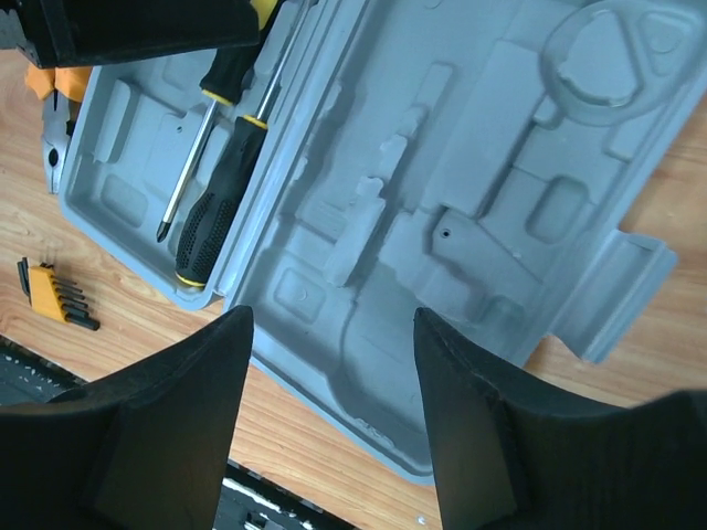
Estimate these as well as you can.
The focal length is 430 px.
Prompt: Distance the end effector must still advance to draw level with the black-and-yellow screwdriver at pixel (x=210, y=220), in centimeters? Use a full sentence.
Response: The forward offset of the black-and-yellow screwdriver at pixel (x=210, y=220) from the gripper's fingertips along the approach axis is 5.9 centimeters.

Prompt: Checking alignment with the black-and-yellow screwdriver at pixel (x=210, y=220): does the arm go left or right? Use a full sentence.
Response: Relative to the end effector, the black-and-yellow screwdriver at pixel (x=210, y=220) falls on the left.

